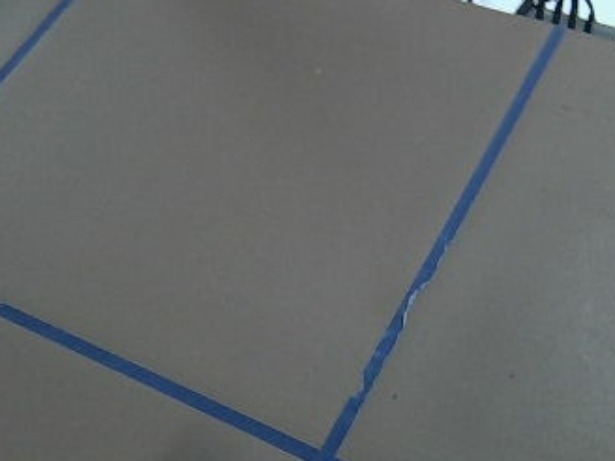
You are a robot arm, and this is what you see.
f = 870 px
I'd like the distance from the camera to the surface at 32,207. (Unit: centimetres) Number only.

65.4

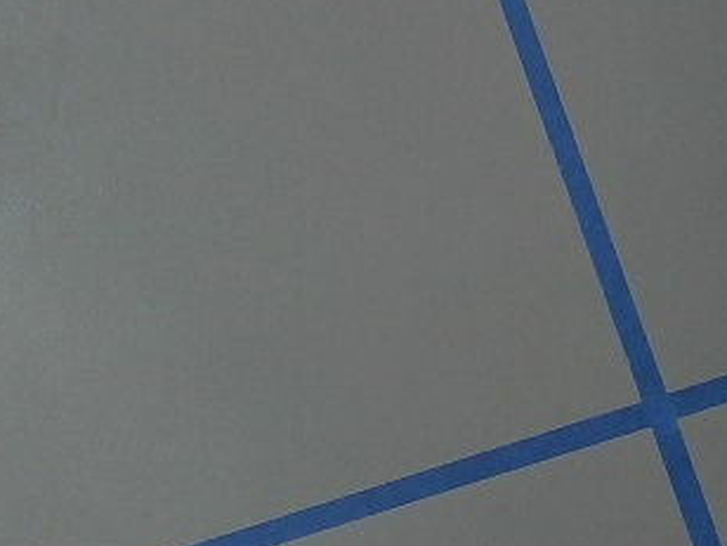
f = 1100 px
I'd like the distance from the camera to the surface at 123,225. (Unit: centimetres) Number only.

47.2

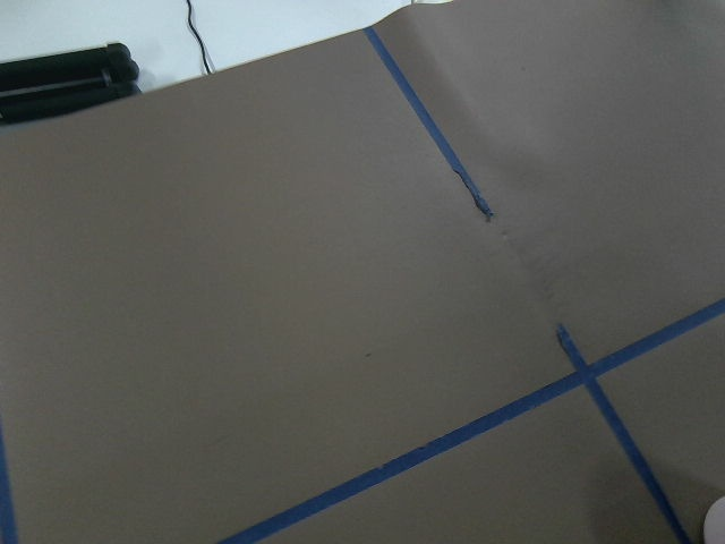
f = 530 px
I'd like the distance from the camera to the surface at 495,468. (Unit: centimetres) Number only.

36.3

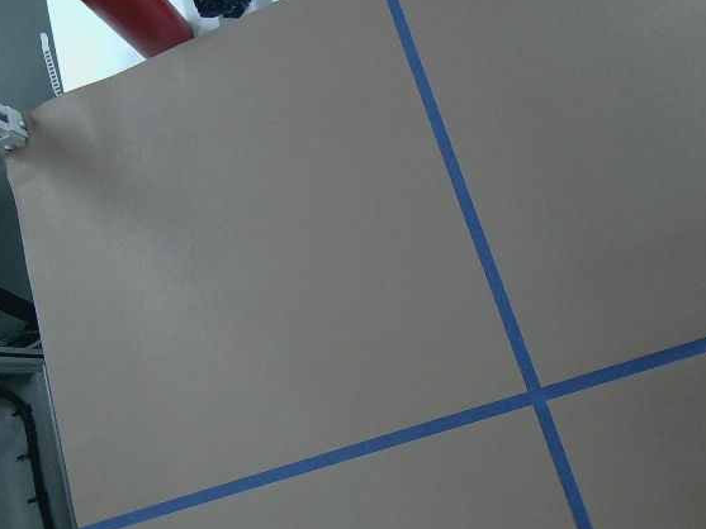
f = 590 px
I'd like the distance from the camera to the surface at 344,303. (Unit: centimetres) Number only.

48.0

